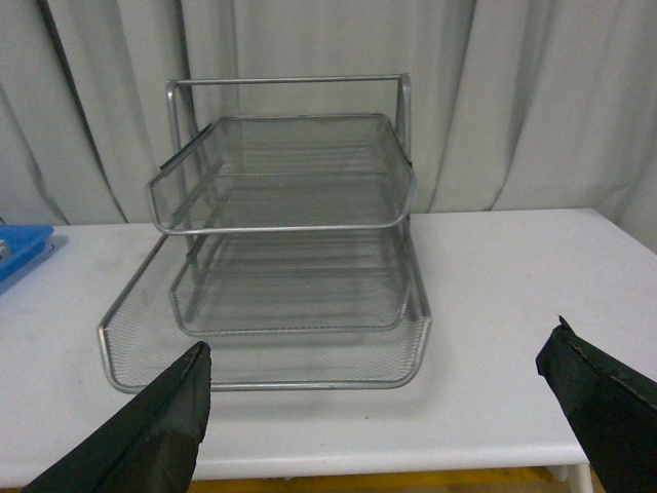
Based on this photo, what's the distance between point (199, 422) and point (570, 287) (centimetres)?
About 58.5cm.
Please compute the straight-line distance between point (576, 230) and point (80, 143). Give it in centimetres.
It's about 82.3cm.
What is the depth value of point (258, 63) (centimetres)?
It's 58.8cm away.
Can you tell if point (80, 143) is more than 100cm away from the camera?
Nope.
